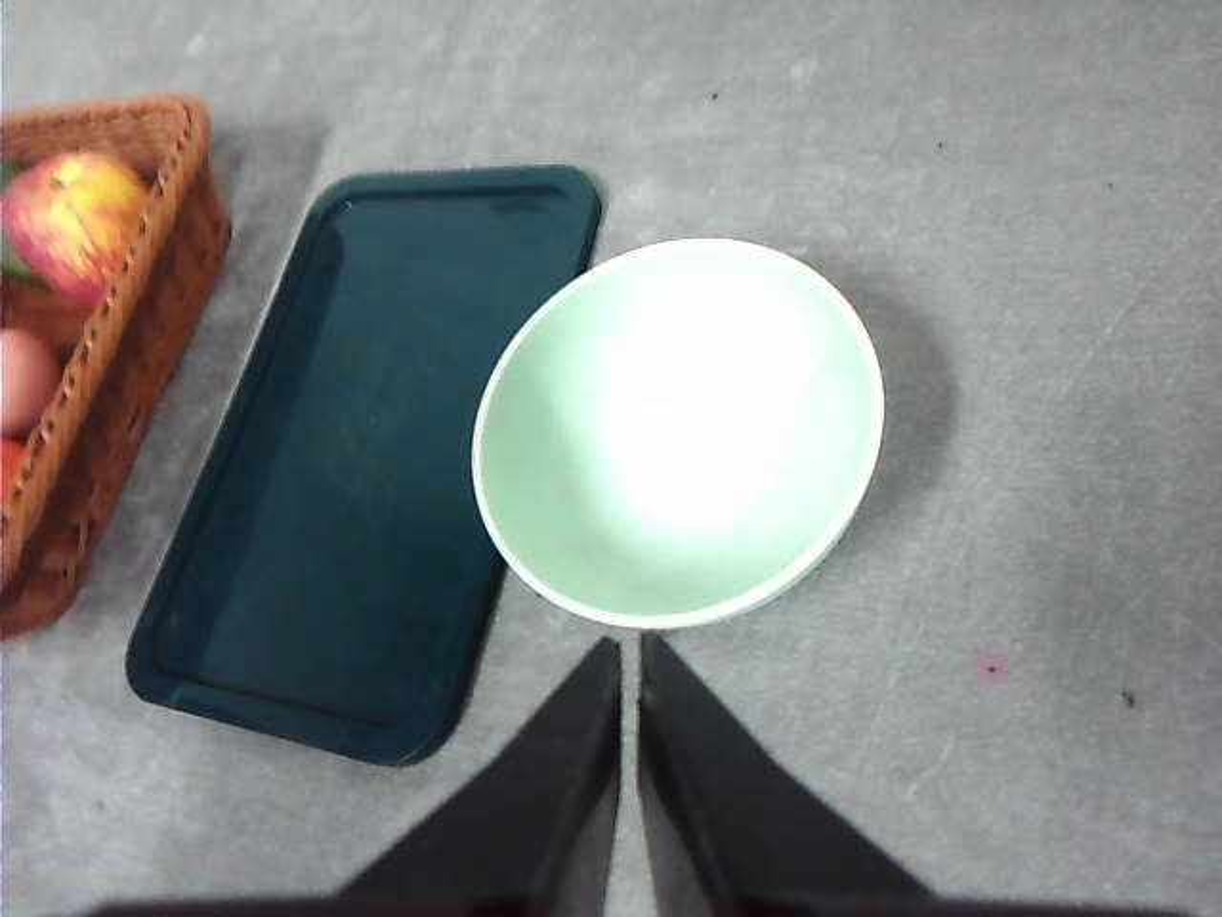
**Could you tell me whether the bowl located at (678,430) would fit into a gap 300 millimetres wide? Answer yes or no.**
Yes.

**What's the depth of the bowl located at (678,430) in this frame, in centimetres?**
34.1 centimetres.

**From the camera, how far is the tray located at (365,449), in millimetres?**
379 millimetres.

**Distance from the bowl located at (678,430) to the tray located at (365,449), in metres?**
0.141 metres.

